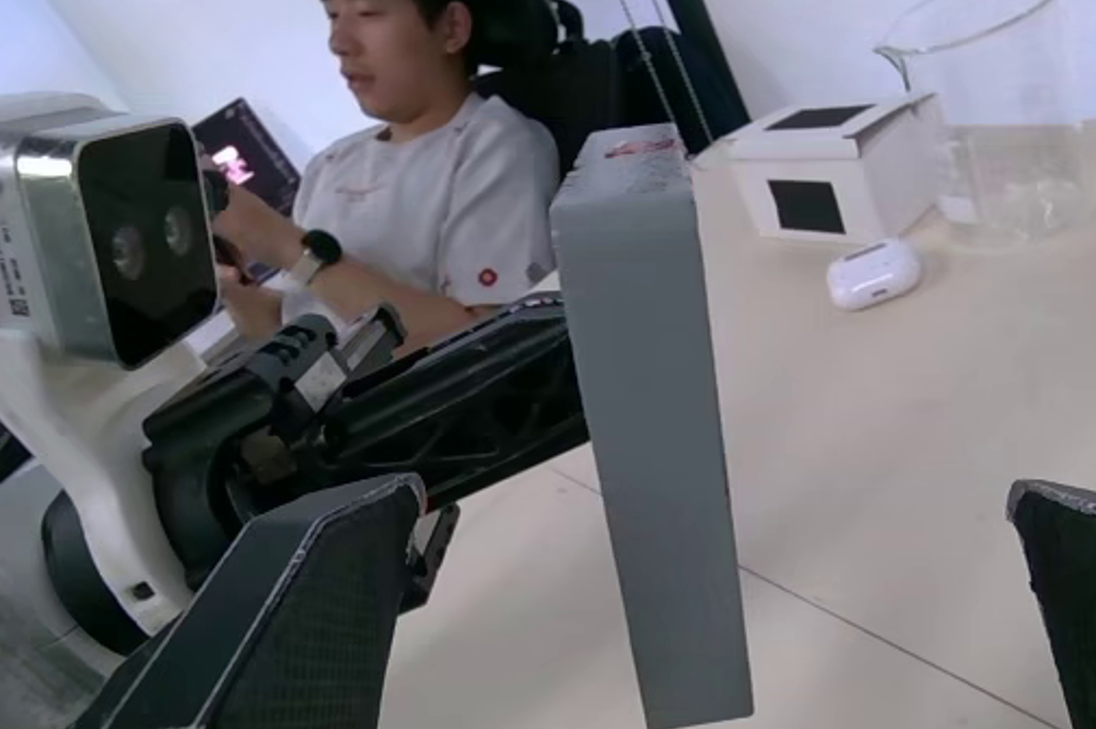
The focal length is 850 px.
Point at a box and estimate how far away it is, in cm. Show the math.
Position in the image: (836, 172)
Edges: (831, 106), (842, 242)
Apparent size = sqrt((842 - 831)**2 + (242 - 106)**2) = 136 px
True size ~ 8.7 cm
Depth = focal length * true size / apparent size = 850 * 8.7 / 136 = 54.4 cm
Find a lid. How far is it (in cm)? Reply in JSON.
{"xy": [860, 122], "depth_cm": 51.0}
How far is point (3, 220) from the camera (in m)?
0.132
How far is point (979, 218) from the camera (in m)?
0.472
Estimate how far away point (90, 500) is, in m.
0.151
